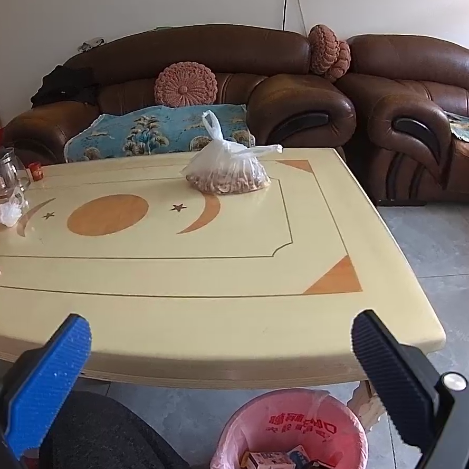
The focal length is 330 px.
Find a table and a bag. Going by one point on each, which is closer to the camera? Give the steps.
Table: pixel (203, 277), depth ≈ 55.1 cm
Bag: pixel (227, 172), depth ≈ 78.5 cm
Depths: 55.1 < 78.5
Closer: table
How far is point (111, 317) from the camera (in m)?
0.479
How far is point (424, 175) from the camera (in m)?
1.449
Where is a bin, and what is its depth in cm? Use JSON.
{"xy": [290, 454], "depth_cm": 58.9}
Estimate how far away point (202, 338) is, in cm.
44.0
